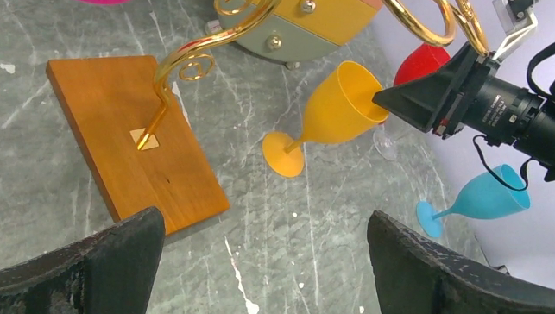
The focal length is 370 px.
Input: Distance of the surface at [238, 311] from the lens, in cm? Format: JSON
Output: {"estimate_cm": 39.6}
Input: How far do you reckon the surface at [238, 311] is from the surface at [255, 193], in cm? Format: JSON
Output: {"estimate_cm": 15.0}
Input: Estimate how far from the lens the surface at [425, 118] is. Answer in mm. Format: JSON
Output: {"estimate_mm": 411}
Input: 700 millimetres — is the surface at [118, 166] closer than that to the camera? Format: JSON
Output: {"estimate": true}
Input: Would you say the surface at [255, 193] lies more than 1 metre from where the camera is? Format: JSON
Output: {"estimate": false}
